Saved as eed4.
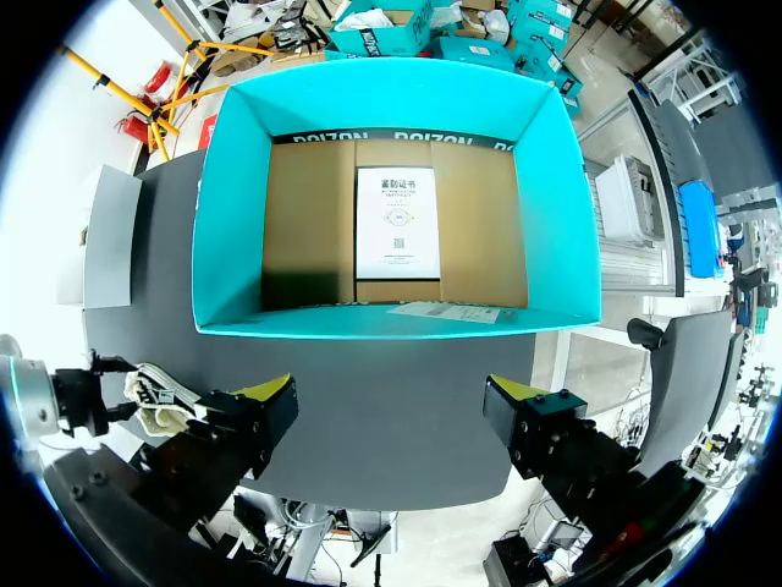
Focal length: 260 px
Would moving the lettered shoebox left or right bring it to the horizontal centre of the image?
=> right
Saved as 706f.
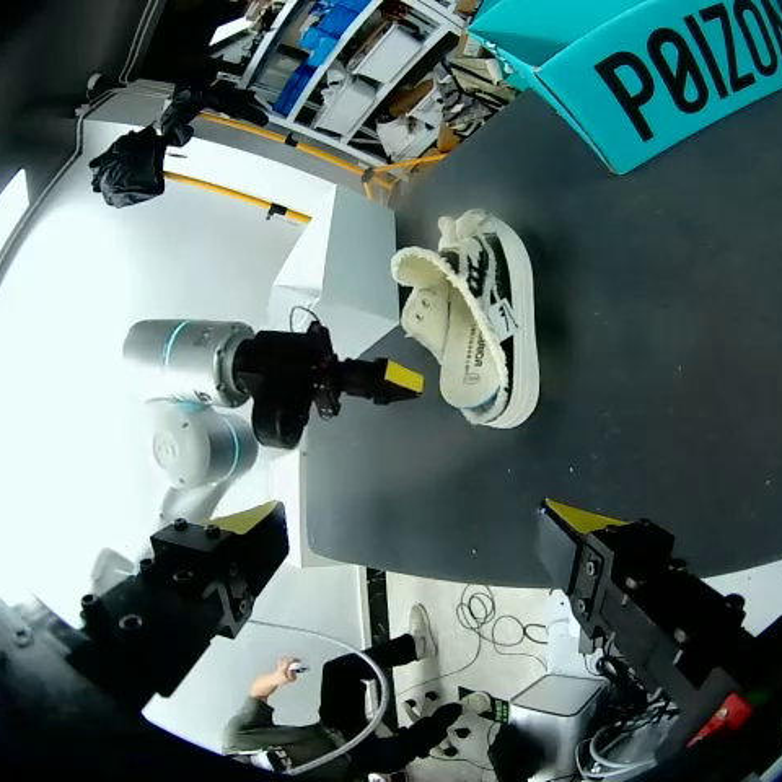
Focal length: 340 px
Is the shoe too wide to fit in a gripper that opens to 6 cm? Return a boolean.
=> True
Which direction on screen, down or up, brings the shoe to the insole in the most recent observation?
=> down
